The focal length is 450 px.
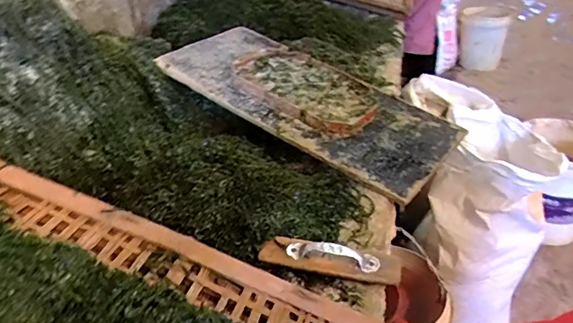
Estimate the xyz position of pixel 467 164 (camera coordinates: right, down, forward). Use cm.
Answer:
(47.0, 0.7, 118.0)

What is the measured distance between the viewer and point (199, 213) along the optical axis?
29.01 inches

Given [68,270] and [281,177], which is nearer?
[68,270]

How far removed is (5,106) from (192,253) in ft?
1.552

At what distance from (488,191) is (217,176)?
0.761 m

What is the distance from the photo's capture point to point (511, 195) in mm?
1173

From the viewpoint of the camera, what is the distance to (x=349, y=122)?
102.9 cm

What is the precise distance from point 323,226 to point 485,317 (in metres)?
0.772

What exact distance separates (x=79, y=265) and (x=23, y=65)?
52.0cm

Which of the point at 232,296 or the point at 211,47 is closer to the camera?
the point at 232,296

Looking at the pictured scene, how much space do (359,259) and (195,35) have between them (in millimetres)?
1199

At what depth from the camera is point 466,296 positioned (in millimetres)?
1280

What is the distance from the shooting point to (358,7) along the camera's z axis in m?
2.049

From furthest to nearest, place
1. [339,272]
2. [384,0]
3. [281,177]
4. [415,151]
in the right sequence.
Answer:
[384,0], [415,151], [281,177], [339,272]

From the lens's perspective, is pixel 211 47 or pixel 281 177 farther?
pixel 211 47

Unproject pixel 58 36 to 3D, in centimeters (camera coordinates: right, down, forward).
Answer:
(-46.5, -25.6, 91.1)

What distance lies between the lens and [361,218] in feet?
2.756

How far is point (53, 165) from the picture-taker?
0.803m

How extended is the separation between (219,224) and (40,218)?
0.259 m

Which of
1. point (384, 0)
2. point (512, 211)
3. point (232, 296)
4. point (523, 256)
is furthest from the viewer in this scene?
point (384, 0)

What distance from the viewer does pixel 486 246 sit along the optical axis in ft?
4.092

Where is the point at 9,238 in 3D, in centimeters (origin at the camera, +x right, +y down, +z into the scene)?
(-31.7, 8.9, 51.4)

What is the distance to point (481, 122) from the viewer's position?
138.3 cm
